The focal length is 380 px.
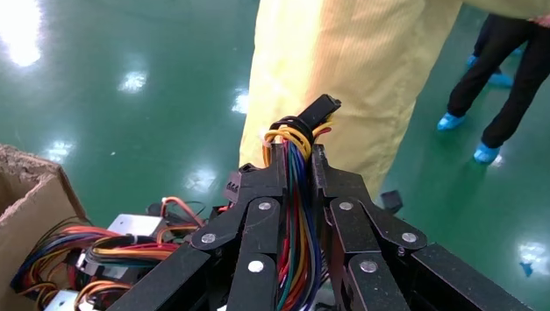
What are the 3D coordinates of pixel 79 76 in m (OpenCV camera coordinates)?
(-1.266, -0.511, 2.453)

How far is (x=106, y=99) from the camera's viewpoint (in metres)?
2.313

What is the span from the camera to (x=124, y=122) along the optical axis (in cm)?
217.8

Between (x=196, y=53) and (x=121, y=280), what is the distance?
9.036ft

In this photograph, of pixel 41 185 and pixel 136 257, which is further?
pixel 41 185

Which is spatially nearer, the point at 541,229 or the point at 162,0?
the point at 541,229

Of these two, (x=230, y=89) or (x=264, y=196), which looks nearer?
(x=264, y=196)

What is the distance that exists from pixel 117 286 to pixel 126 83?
2.368 m

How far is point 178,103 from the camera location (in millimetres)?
2380

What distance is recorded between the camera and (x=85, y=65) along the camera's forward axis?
2566 millimetres

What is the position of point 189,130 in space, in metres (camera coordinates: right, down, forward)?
(-0.494, -0.147, 2.199)

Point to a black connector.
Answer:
(318,108)

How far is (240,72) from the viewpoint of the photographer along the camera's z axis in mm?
2756

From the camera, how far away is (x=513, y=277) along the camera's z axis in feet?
5.560

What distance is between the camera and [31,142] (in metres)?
1.965

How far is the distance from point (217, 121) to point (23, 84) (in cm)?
122.5

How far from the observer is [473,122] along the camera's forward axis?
2620mm

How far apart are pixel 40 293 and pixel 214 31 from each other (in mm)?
3039
